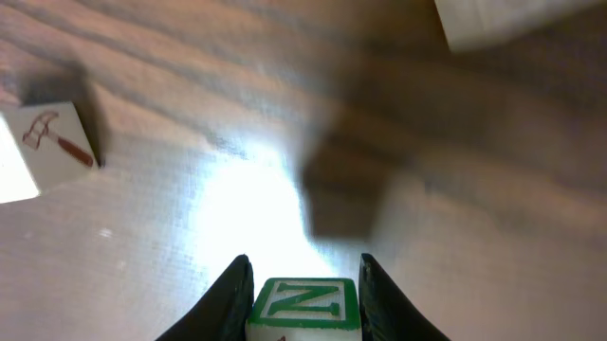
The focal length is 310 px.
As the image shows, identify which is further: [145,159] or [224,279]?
[145,159]

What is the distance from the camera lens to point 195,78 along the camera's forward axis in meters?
0.12

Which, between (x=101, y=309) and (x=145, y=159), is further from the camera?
(x=101, y=309)

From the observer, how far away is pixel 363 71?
106 mm

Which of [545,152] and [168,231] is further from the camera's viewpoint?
[168,231]

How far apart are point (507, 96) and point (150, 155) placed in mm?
136

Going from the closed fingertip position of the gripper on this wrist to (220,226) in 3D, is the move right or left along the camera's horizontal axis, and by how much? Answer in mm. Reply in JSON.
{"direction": "left", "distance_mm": 34}

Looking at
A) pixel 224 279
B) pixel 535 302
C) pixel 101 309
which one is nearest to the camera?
pixel 224 279

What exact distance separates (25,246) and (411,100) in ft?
0.63

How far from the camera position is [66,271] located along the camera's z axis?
0.15 metres

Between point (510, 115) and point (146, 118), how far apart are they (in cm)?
13.5

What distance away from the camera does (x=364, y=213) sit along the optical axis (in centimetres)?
12.2

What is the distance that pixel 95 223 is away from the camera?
0.464ft

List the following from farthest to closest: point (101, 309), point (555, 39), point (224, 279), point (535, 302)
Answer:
point (101, 309)
point (535, 302)
point (555, 39)
point (224, 279)

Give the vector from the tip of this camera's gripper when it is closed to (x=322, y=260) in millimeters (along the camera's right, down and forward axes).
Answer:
(10, 4, 36)

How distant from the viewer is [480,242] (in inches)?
4.69

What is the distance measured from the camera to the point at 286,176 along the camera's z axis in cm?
12.2

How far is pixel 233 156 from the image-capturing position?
122mm

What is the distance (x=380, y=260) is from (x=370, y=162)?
0.04 m

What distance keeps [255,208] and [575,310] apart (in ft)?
0.44

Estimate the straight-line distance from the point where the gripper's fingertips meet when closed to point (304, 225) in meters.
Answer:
0.04

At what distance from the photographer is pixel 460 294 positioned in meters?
0.13

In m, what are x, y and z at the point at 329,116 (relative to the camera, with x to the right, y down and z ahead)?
(0.011, -0.019, 0.113)

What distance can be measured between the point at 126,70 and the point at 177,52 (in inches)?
0.89

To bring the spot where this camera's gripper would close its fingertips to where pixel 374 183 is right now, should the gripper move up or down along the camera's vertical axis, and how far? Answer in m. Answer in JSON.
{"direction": "up", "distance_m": 0.029}

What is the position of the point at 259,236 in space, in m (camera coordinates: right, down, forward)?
(-0.018, 0.029, 0.132)

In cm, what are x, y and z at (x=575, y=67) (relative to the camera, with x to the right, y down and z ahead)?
(8.8, -3.3, 9.8)
